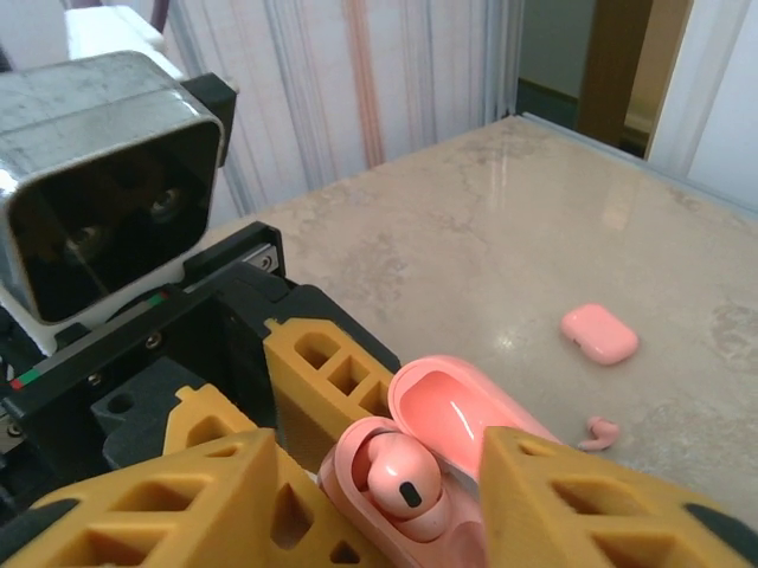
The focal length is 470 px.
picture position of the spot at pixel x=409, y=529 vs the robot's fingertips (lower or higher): Lower
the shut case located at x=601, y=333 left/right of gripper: Right
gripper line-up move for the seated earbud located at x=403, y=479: 5 millimeters right and 5 millimeters down
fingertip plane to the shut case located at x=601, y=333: 264 millimeters
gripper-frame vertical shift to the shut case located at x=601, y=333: 143 millimeters down
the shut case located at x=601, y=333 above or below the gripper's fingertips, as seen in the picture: Above
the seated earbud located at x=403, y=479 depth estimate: 93 millimeters
